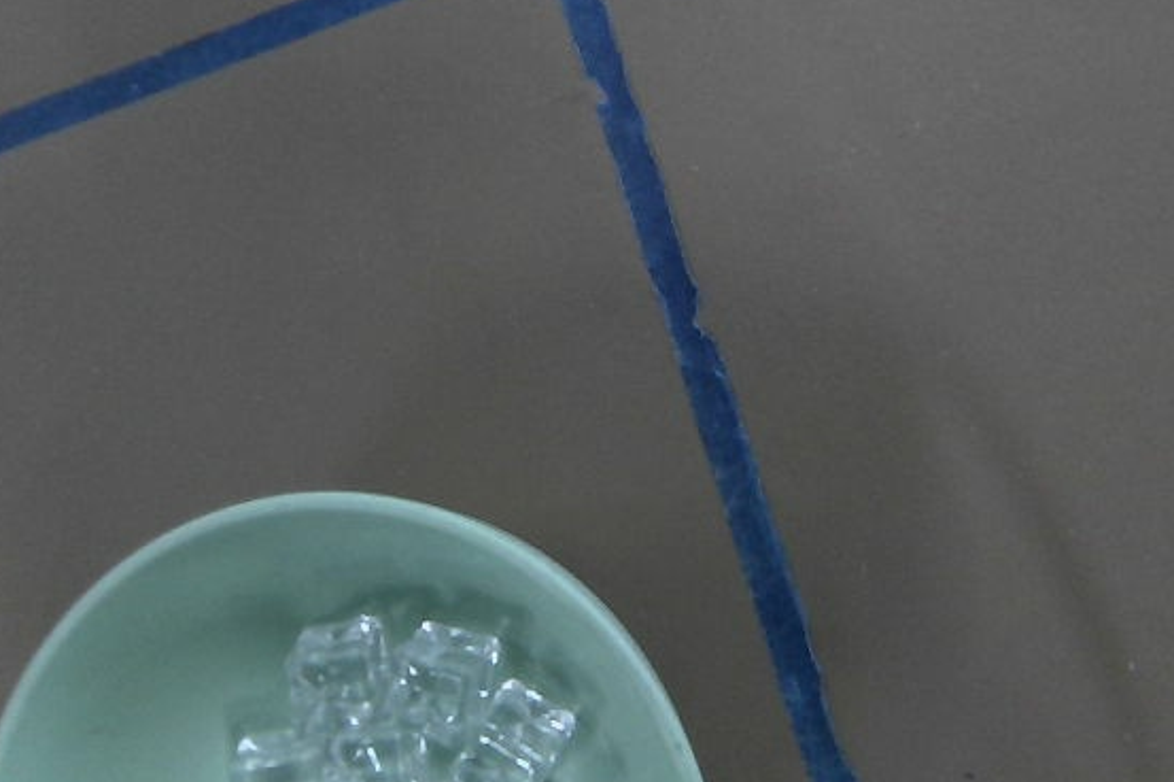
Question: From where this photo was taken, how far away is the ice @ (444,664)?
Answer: About 21.5 centimetres from the camera.

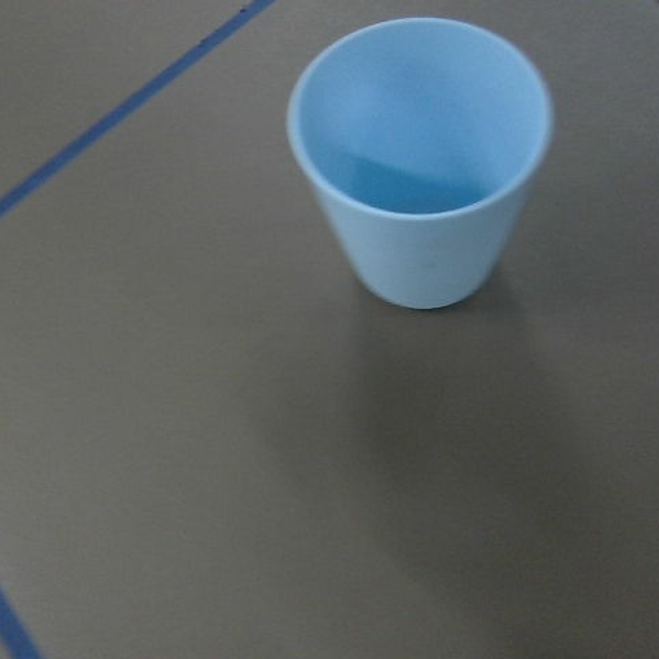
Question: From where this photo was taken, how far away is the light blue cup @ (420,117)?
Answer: About 24.0 centimetres from the camera.

